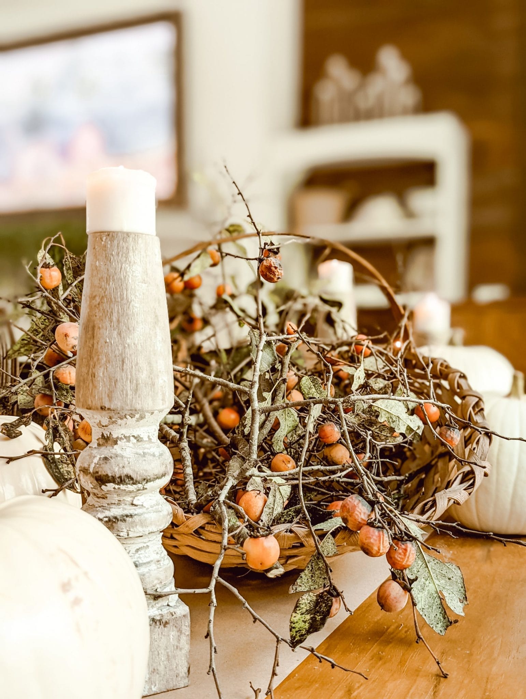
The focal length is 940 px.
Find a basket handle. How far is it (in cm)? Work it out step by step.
Pixel: (324, 242)
Endpoints: (163, 260), (391, 288)
Size in the image = √((391 − 163)² + (288 − 260)²) = 230 px
Actual size ≈ 21.7 cm
Distance from the camera = focal length × actual size ÷ size in the image = 940 × 21.7 ÷ 230 = 88.7 cm
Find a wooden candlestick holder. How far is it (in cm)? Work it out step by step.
Pixel: (131, 428)
Endpoints: (114, 232), (159, 690)
Size in the image = √((159 − 114)² + (690 − 232)²) = 460 px
Actual size ≈ 27.8 cm
Distance from the camera = focal length × actual size ÷ size in the image = 940 × 27.8 ÷ 460 = 56.8 cm
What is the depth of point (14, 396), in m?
0.66
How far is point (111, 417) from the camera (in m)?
0.56
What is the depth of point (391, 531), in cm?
58.7
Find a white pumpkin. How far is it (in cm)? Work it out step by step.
Pixel: (477, 366)
Endpoints: (418, 347), (512, 382)
Size in the image = √((512 − 418)² + (382 − 347)²) = 100 px
Actual size ≈ 12.2 cm
Distance from the camera = focal length × actual size ÷ size in the image = 940 × 12.2 ÷ 100 = 114.7 cm
